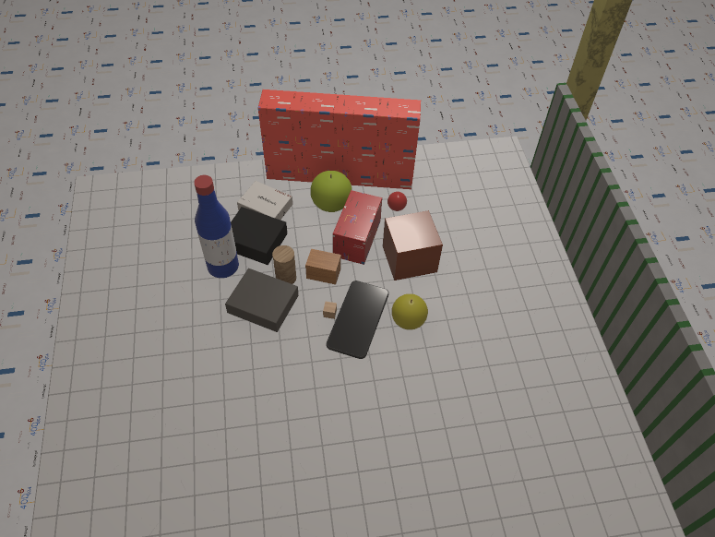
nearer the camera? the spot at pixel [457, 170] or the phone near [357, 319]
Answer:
phone near [357, 319]
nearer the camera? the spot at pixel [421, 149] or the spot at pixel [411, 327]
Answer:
spot at pixel [411, 327]
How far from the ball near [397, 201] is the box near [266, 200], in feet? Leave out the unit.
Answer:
0.9
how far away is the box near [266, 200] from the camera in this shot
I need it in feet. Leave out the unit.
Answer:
4.4
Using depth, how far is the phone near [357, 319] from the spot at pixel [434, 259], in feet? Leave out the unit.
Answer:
0.6
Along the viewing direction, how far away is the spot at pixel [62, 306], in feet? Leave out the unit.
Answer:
4.0
